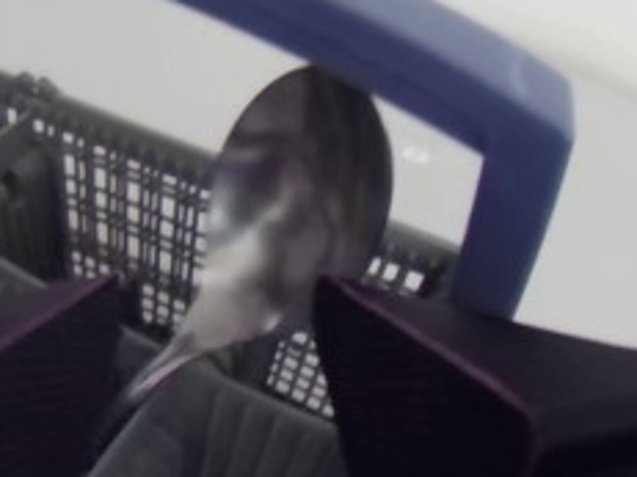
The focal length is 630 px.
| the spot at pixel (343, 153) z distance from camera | 13cm |
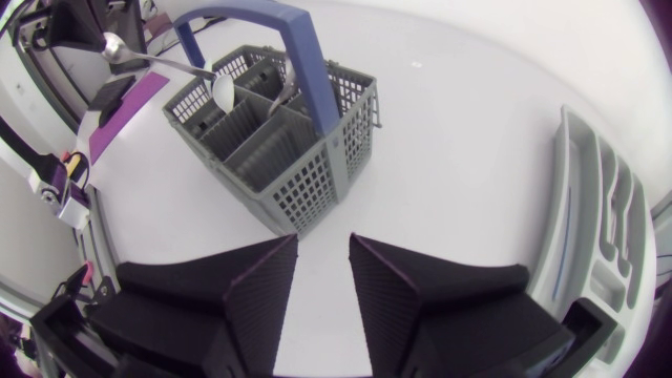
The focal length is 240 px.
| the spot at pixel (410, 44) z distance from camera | 44cm |
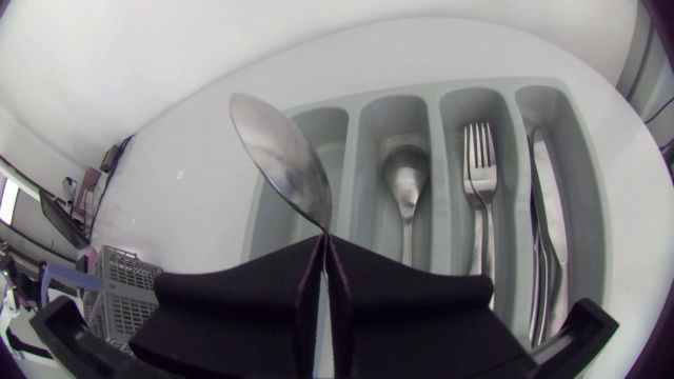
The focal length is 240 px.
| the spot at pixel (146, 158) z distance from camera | 57cm |
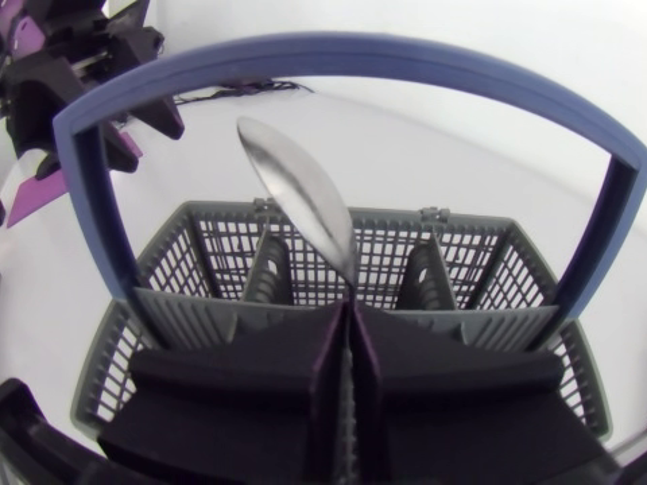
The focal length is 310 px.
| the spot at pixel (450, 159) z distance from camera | 51cm |
